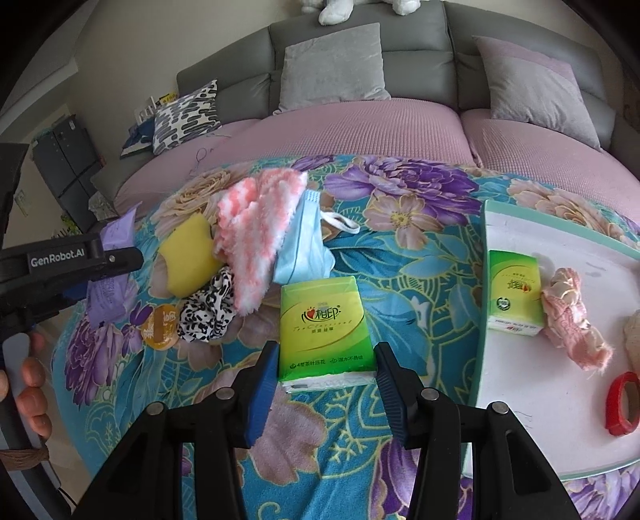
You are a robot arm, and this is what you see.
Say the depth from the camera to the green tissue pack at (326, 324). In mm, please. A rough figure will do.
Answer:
122
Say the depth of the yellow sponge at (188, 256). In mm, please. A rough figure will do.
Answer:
235
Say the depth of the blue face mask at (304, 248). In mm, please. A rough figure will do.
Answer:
167
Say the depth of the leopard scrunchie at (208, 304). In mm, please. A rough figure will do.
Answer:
155
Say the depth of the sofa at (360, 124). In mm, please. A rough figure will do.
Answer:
456
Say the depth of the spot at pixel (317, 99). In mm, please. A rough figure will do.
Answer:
636
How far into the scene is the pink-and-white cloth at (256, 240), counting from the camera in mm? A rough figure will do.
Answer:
175
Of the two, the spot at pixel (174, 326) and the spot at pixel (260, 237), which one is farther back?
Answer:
spot at pixel (174, 326)
